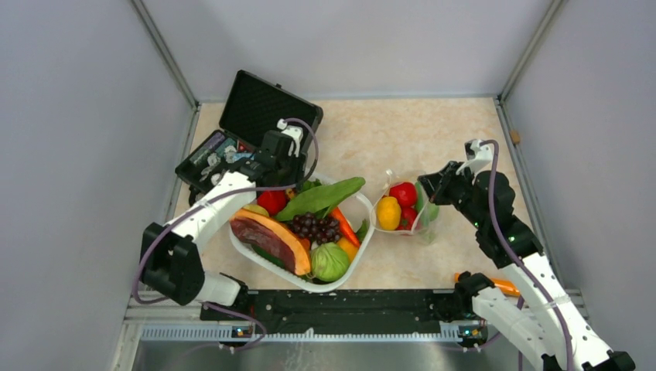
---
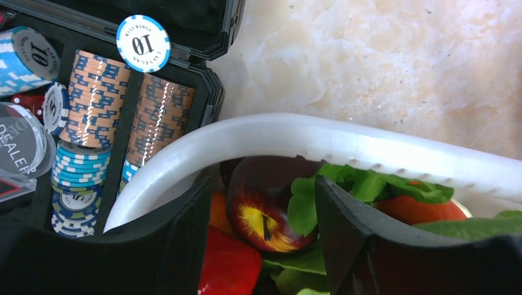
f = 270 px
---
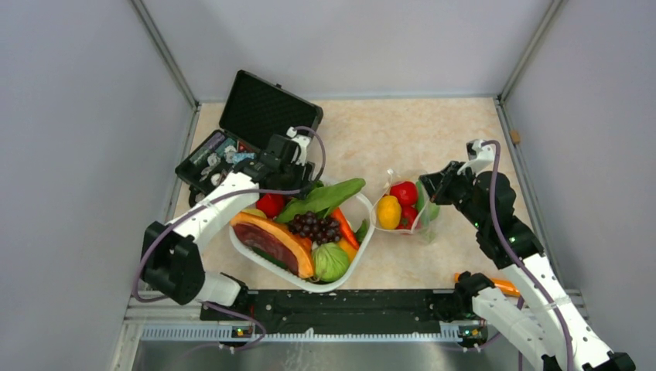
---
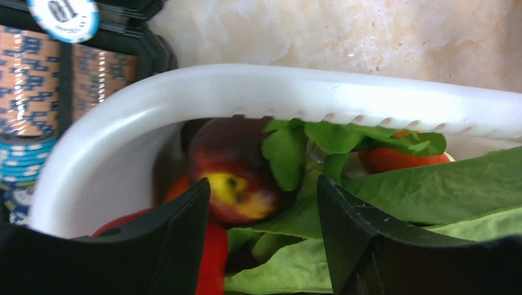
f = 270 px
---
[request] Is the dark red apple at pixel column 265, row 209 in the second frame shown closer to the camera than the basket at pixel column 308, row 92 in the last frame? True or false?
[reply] False.
